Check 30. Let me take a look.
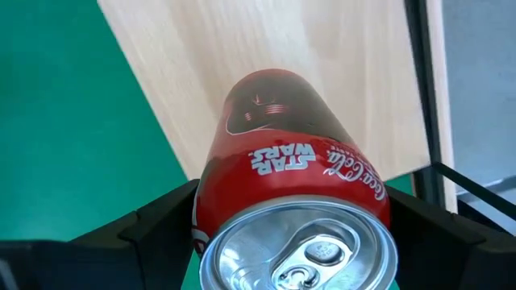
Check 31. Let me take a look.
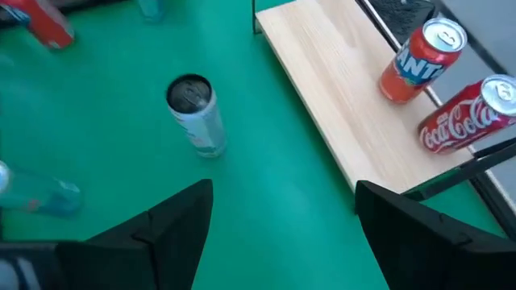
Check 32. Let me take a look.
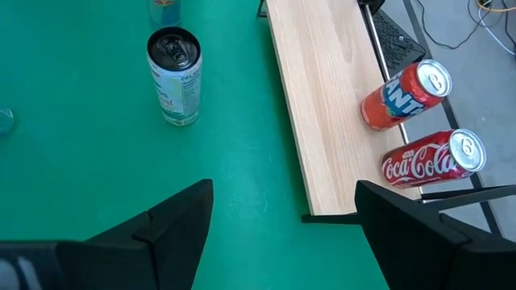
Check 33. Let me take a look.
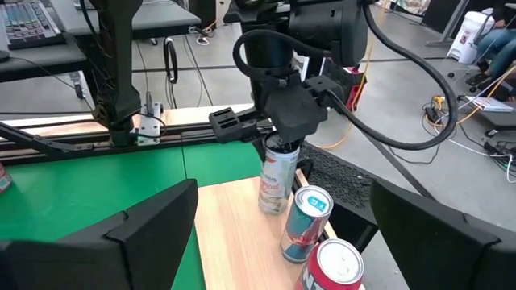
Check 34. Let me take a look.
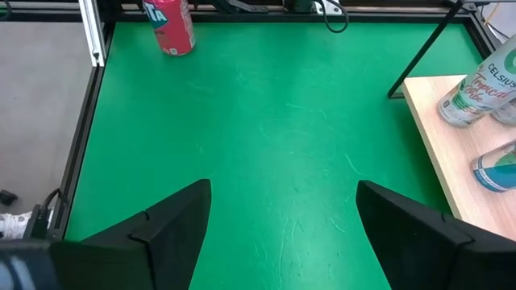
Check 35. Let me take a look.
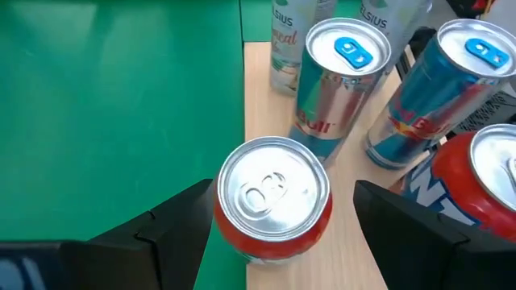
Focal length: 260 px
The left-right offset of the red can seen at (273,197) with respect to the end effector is 0.4 cm to the left.
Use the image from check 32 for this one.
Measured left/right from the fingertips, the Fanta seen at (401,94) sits 17.8 cm to the right.
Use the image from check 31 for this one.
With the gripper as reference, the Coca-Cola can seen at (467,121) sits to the right.
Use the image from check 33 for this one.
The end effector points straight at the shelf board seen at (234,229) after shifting 5.7 cm to the left and 24.2 cm down.
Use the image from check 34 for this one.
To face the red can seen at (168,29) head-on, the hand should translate 15.5 cm to the left and 8.4 cm up.
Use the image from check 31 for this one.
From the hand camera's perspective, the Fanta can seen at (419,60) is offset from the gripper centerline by 4.3 cm up.
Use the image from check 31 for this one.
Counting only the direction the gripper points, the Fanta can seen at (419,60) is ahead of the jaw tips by 25.6 cm.
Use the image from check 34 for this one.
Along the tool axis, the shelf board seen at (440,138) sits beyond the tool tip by 26.2 cm.
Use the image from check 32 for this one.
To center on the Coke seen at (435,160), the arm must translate right.
